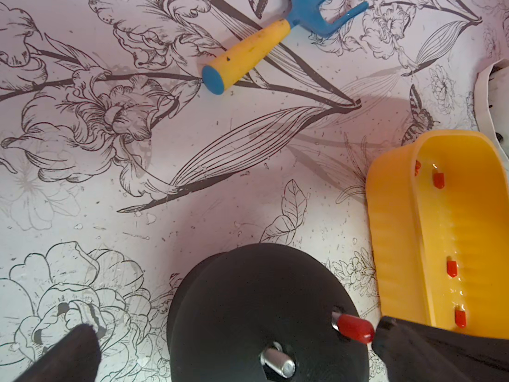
Question: Compute the displacement from the fingertips to the yellow handle near [242, 57] in the end-effector frame.
a: left by 1 mm, then down by 47 mm, then forward by 209 mm
b: left by 1 mm, then up by 47 mm, then forward by 209 mm
Answer: b

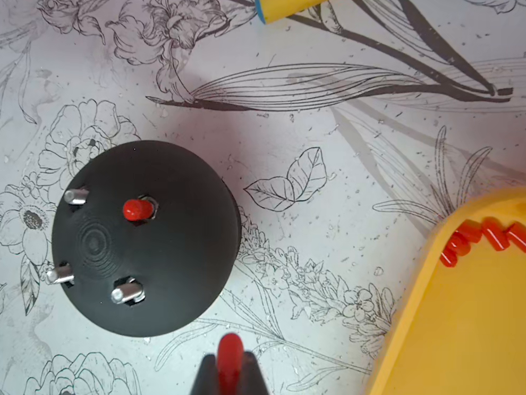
Question: Compute the displacement from the fingertips to the yellow tray near [517, 378] in the end-effector frame.
a: left by 185 mm, then up by 124 mm, then forward by 89 mm
b: right by 185 mm, then down by 124 mm, then forward by 89 mm
c: right by 185 mm, then up by 124 mm, then forward by 89 mm
d: left by 185 mm, then down by 124 mm, then forward by 89 mm
Answer: b

